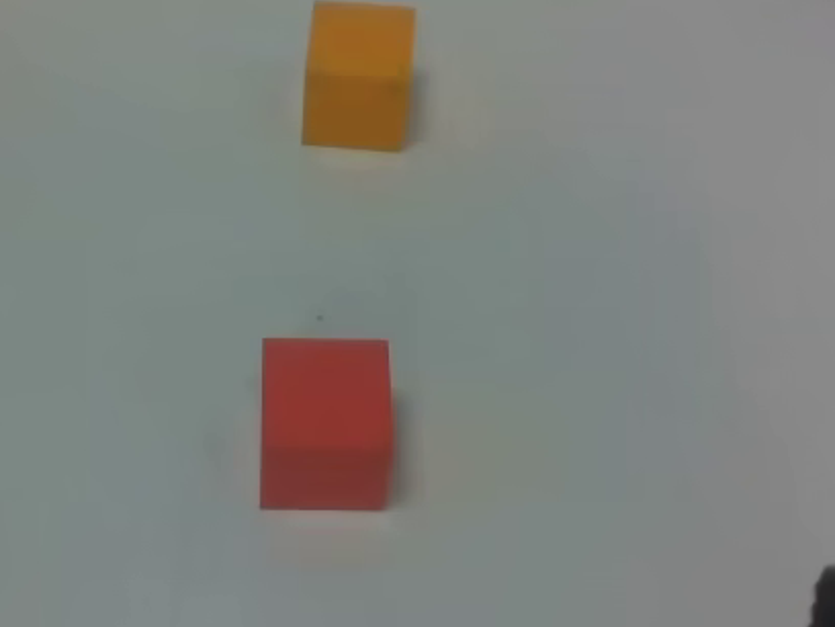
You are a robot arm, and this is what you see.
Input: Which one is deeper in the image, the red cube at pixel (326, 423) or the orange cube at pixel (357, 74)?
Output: The orange cube.
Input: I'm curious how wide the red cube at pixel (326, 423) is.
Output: 1.5 inches.
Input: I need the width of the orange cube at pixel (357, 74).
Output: 1.6 inches.
